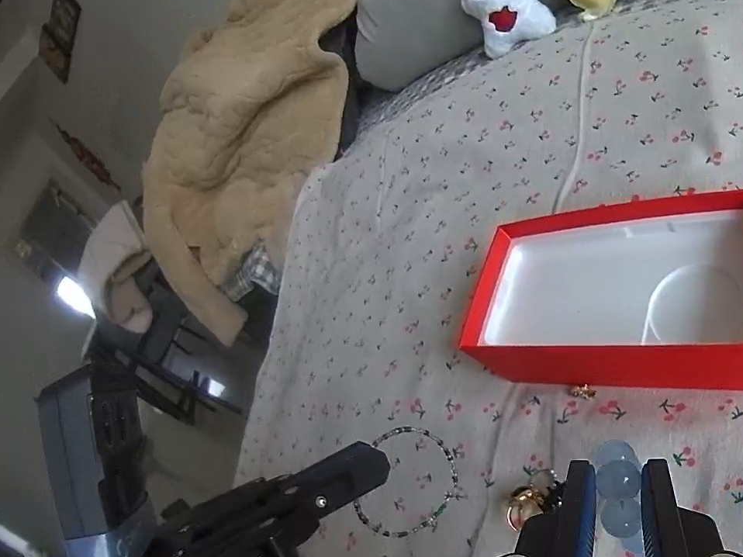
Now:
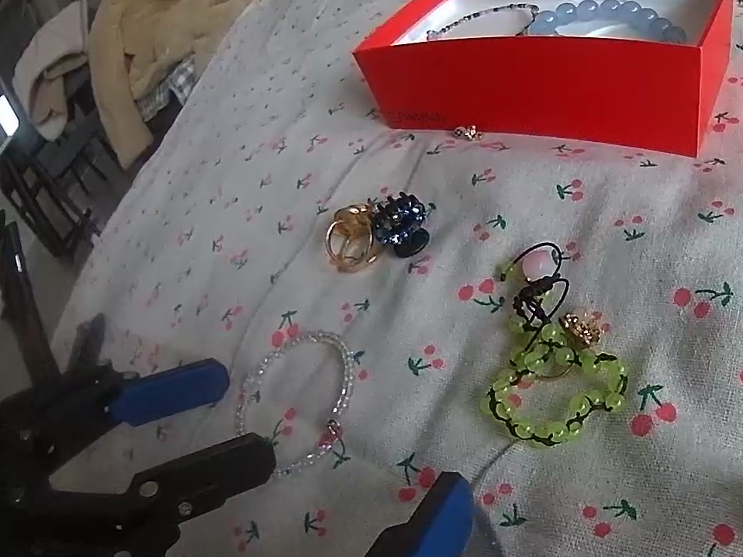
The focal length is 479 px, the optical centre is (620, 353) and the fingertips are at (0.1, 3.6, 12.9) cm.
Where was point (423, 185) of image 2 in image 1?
[565, 455]
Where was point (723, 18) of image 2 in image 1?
out of view
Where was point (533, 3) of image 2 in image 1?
[591, 247]
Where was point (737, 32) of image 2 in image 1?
out of view
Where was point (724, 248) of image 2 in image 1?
out of view
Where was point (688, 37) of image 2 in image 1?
out of view
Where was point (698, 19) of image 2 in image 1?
out of view
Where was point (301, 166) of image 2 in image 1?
[449, 434]
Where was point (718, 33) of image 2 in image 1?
out of view
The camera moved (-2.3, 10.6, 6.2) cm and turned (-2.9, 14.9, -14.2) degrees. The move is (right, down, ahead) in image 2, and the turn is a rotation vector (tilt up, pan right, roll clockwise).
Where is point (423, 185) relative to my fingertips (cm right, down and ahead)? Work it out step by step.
In image 1: (565, 455)
Lens distortion: too large to triangulate
Depth ≈ 19.6 cm
Right of the camera ≈ -9.0 cm
Down from the camera ≈ -7.7 cm
From the fingertips = (right, down, depth) − fingertips = (-9.0, -7.7, 19.6) − (0.1, 3.6, 12.9) = (-9.1, -11.3, 6.7) cm
Would the fingertips close on that exact spot? no
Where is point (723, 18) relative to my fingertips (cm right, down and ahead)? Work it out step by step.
In image 1: out of view, so can't triangulate
Depth ≈ 17.3 cm
Right of the camera ≈ 4.6 cm
Down from the camera ≈ -15.1 cm
From the fingertips = (right, down, depth) − fingertips = (4.6, -15.1, 17.3) − (0.1, 3.6, 12.9) = (4.5, -18.7, 4.4) cm
Would the fingertips close on that exact spot? no
